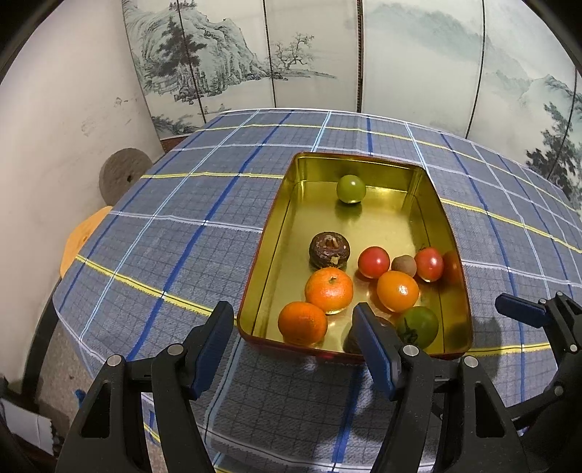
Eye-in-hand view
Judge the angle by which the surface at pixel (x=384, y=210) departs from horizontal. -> 0 degrees
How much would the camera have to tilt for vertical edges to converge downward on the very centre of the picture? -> 41 degrees
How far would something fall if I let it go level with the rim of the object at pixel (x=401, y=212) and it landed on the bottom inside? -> 47 millimetres
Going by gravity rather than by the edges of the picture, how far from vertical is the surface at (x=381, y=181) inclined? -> 0 degrees
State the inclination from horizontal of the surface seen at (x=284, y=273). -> 2 degrees
